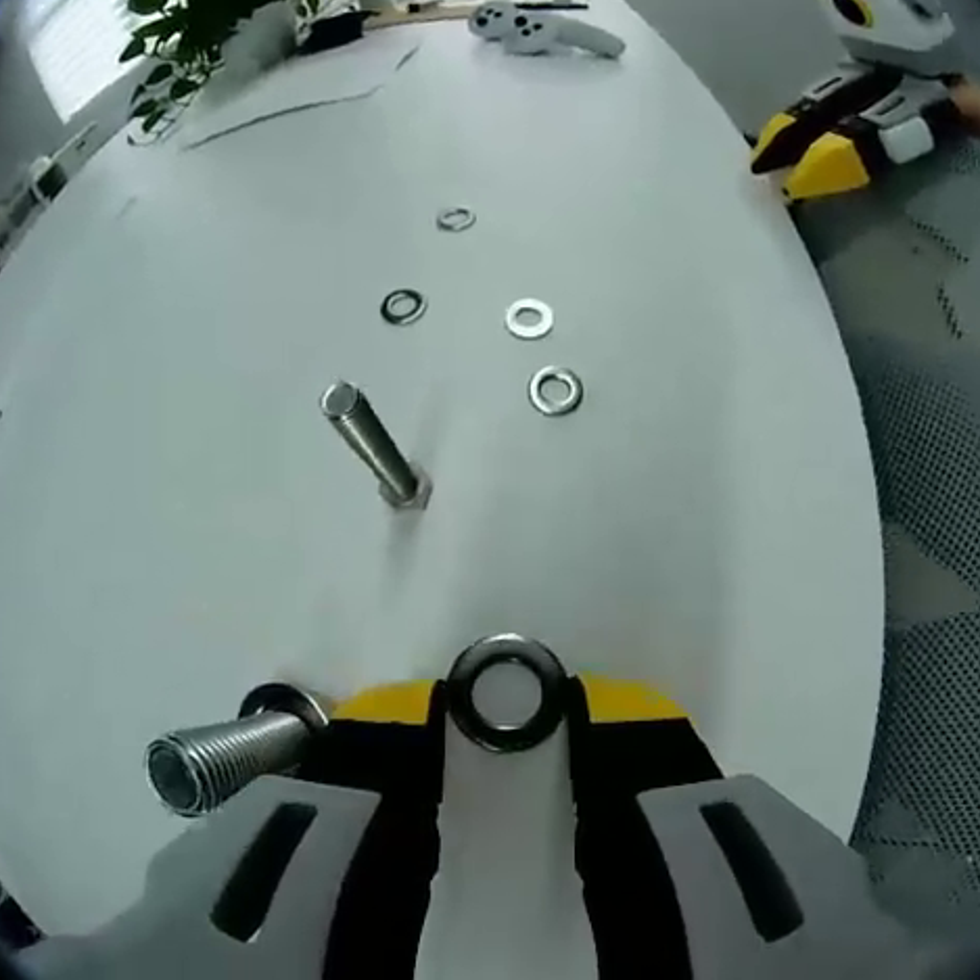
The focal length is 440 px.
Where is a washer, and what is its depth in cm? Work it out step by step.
Pixel: (554, 406)
Opposite edges: (529, 390), (581, 390)
Span in the image = 581 - 529 = 52 px
True span ≈ 1.9 cm
Depth = focal length * true span / span in the image = 440 * 1.9 / 52 = 16.1 cm
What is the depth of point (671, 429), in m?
0.151
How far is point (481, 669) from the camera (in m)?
0.126
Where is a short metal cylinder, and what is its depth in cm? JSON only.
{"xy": [203, 765], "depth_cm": 5.9}
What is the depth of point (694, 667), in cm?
12.4
